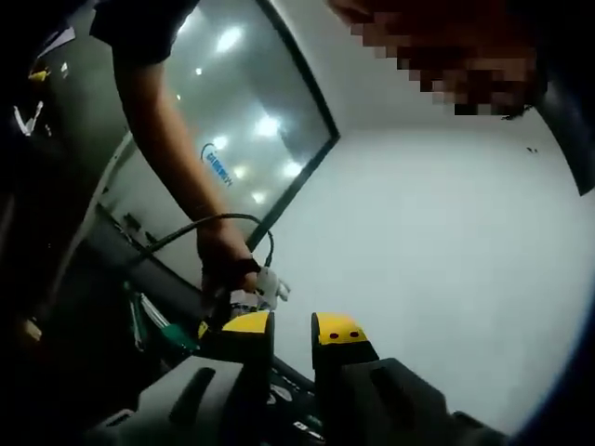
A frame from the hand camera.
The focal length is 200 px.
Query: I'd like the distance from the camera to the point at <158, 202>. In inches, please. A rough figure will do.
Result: 27in
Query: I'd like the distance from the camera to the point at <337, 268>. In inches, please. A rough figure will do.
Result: 30in
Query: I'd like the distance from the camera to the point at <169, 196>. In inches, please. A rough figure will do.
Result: 29in
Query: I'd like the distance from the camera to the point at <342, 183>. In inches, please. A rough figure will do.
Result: 44in
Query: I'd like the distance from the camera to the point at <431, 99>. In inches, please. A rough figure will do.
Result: 34in
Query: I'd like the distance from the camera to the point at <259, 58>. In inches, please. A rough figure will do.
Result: 35in
